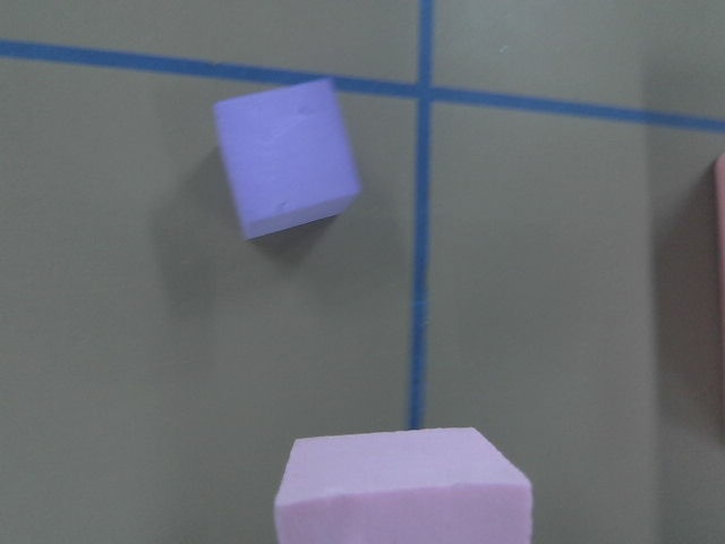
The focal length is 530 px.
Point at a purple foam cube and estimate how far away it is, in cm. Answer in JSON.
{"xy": [283, 136], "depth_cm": 26.0}
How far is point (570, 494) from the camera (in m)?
0.355
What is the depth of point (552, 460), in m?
0.354
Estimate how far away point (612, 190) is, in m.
0.374
